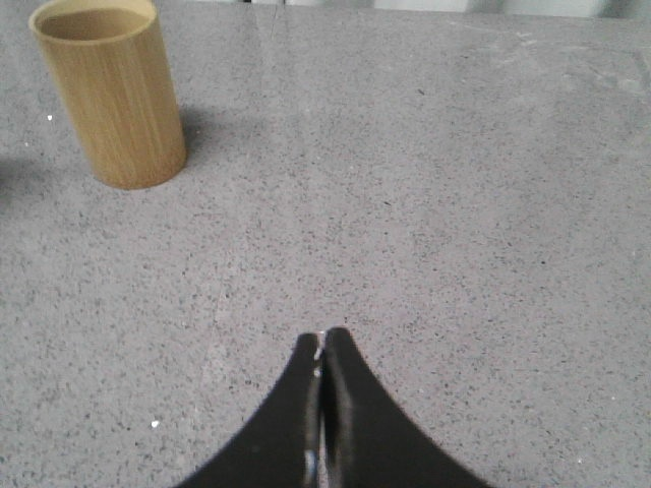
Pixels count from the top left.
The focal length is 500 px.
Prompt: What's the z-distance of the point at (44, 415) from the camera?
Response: 286 mm

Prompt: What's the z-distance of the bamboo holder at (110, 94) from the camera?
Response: 342 mm

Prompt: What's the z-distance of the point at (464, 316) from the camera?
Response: 341 mm

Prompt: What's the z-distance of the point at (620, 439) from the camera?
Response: 288 mm

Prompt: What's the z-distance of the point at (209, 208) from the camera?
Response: 401 mm

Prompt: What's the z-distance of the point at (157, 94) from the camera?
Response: 364 mm

